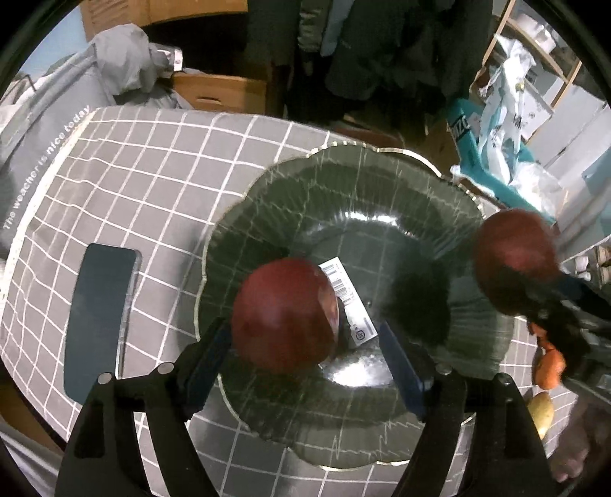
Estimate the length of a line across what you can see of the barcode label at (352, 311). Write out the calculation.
Real span ≈ 7.5 cm
Opposite edges: (330, 259), (366, 341)
Span in pixels = √((366 - 330)² + (341 - 259)²) = 90 px
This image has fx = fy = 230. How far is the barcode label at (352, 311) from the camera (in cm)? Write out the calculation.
Depth = focal length · real span / span in pixels = 230 · 7.5 / 90 = 19.2 cm
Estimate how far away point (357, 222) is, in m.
0.21
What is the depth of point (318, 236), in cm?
20.2
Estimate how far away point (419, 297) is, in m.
0.19
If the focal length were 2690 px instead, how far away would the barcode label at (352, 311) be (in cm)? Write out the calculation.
Depth = focal length · real span / span in pixels = 2690 · 7.5 / 90 = 224.2 cm
